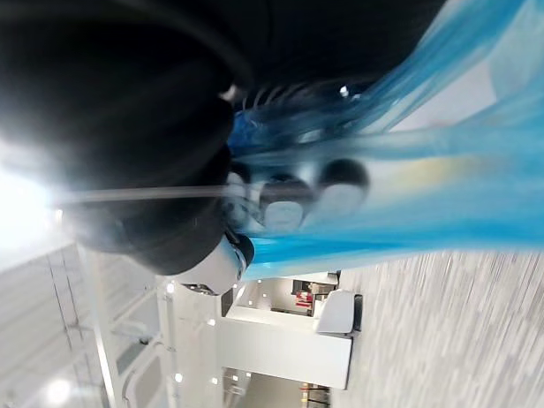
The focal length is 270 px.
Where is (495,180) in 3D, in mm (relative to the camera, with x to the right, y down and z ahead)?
(134, -14, 165)

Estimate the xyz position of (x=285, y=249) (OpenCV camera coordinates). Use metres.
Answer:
(0.010, 0.032, 0.184)

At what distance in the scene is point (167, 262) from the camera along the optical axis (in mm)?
79

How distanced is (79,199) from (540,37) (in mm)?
151

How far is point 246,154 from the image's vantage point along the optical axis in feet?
0.286

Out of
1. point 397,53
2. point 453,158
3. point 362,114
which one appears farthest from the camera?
point 453,158

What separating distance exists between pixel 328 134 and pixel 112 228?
69 millimetres

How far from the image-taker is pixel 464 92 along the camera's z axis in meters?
0.101

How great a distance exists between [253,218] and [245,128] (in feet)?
0.123

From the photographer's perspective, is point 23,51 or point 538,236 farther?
point 538,236

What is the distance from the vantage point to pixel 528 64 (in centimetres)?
9.7

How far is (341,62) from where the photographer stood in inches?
2.37

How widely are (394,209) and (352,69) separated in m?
0.122

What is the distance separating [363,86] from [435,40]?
78 millimetres

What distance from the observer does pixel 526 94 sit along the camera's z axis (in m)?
0.103

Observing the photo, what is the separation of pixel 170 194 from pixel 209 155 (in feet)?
0.045

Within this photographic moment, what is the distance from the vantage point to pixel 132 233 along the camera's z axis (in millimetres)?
66

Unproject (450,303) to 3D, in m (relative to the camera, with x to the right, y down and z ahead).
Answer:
(0.992, 0.553, 1.490)

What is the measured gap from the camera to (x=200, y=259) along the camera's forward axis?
8.6cm

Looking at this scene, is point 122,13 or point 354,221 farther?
point 354,221

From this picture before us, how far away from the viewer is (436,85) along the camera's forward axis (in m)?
0.098

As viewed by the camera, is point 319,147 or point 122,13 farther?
point 319,147

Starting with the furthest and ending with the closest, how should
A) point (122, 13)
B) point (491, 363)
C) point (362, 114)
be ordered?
point (491, 363), point (362, 114), point (122, 13)
